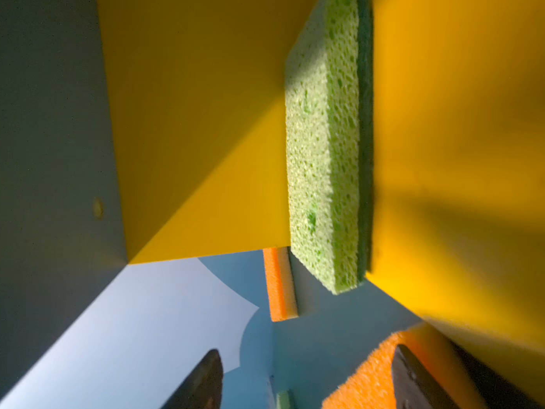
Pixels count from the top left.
Q: With only the camera's flash as light, would the orange sponge at pixel (280,286) receive more flash light than the green sponge at pixel (329,59)?
A. no
B. yes
A: A
Q: If the orange sponge at pixel (280,286) and the green sponge at pixel (329,59) were towed in a line straight toward the camera, would the orange sponge at pixel (280,286) be in front?
A. yes
B. no
A: B
